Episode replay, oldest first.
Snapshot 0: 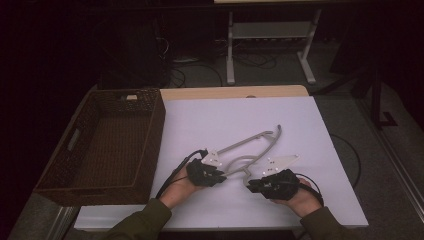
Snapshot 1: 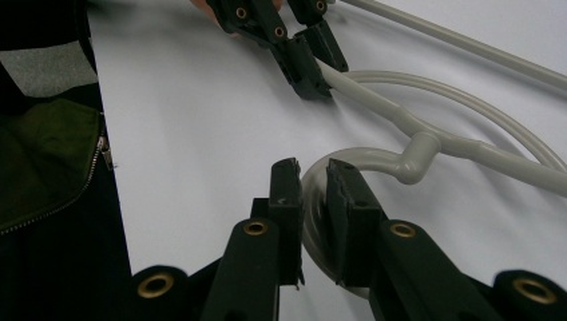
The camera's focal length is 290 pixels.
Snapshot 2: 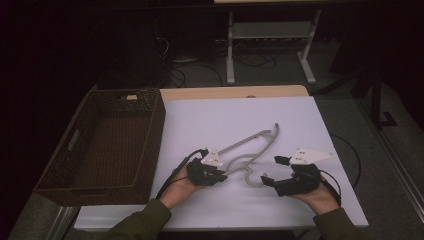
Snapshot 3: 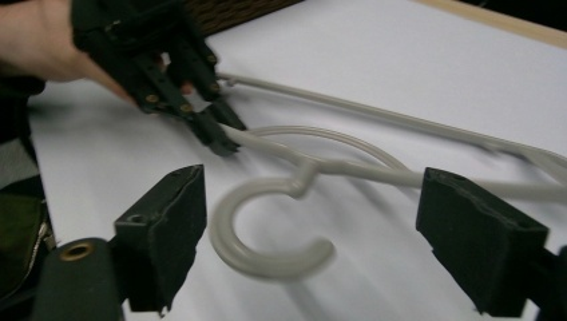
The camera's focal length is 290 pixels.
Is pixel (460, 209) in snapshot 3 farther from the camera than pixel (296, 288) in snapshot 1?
no
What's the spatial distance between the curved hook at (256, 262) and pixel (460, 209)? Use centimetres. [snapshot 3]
13.5
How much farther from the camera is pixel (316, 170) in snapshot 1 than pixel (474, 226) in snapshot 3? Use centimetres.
2.6
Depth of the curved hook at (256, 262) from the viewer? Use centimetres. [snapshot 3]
18.6
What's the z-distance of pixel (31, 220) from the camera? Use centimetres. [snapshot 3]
26.2
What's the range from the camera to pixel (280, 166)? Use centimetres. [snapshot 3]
23.9
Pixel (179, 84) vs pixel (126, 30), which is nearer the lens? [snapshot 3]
pixel (126, 30)
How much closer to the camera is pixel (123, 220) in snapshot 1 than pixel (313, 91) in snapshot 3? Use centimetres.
13.6
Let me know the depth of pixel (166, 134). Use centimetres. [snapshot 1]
19.6
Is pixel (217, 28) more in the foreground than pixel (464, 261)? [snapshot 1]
no
